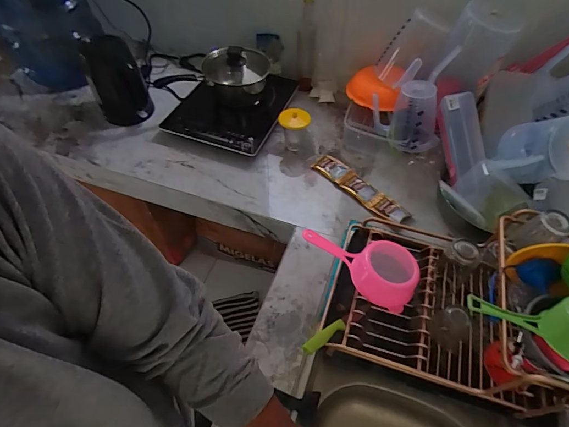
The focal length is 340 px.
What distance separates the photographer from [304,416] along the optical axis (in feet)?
1.975

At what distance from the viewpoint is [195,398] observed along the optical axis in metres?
0.405

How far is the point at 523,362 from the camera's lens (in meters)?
0.466

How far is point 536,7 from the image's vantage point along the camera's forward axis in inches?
30.22

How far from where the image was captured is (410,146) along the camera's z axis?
2.745 feet

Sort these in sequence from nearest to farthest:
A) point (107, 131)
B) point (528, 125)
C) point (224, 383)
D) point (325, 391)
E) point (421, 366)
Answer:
1. point (224, 383)
2. point (421, 366)
3. point (325, 391)
4. point (528, 125)
5. point (107, 131)

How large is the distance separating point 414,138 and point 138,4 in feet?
3.383

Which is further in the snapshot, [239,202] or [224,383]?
[239,202]

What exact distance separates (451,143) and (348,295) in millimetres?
464

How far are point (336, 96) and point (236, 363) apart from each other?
95.9cm

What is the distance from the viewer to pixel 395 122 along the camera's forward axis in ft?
2.970

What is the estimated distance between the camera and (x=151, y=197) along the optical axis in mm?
957

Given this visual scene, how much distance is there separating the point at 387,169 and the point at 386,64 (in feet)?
0.950

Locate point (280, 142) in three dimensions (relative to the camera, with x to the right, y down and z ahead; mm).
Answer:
(-10, -203, 985)

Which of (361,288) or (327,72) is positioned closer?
(361,288)

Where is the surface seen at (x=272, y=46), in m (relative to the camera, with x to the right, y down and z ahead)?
(-0.034, -0.537, 1.112)

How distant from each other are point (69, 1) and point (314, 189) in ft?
3.002

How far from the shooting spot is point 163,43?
4.542 feet

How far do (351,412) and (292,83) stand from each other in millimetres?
942

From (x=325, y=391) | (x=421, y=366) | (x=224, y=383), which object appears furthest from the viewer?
(x=325, y=391)

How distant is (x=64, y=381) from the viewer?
0.793ft

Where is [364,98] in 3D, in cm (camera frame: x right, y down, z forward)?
(22.5, -32.1, 94.7)

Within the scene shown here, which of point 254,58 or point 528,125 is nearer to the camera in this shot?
point 528,125
